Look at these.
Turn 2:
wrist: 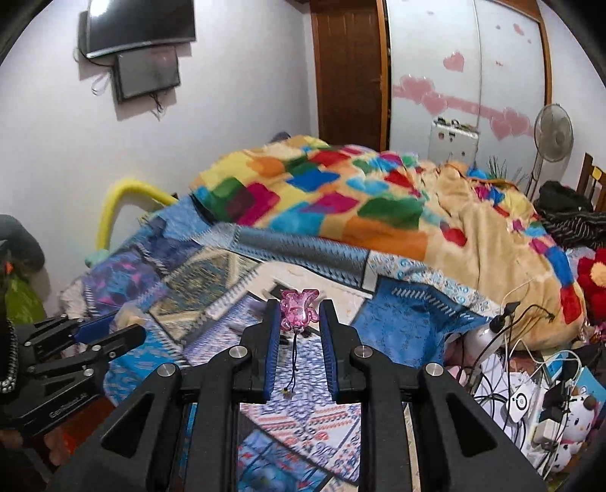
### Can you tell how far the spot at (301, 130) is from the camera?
243 cm

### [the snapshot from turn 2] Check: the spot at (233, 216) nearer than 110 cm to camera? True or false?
true

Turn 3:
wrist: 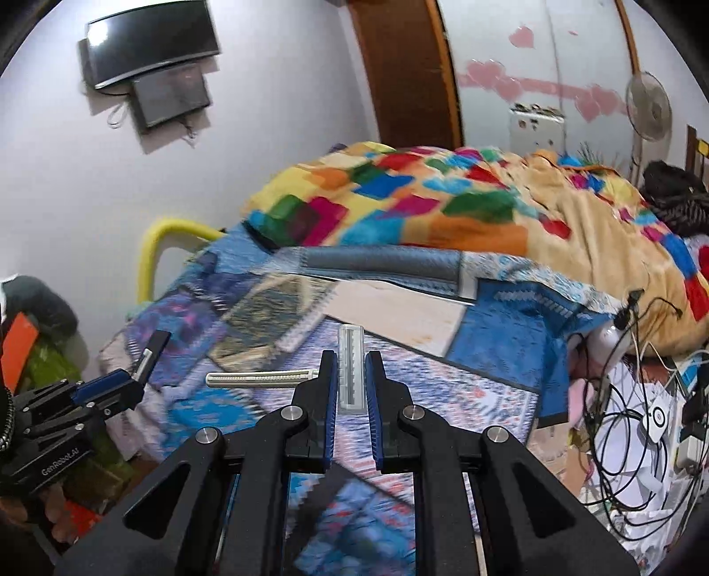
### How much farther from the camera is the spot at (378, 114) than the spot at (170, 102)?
154 cm

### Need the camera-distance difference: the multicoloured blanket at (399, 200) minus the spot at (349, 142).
-161 cm

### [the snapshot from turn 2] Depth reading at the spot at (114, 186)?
91 cm

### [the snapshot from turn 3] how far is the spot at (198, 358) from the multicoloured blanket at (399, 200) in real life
55 cm

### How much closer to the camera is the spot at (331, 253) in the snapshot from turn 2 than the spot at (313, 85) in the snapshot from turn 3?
116 cm

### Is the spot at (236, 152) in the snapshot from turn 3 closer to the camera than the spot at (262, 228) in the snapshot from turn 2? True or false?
false

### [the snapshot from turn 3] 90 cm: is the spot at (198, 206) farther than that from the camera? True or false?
true

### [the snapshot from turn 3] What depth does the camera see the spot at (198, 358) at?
41 cm

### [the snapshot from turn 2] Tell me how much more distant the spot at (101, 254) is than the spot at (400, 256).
38 cm

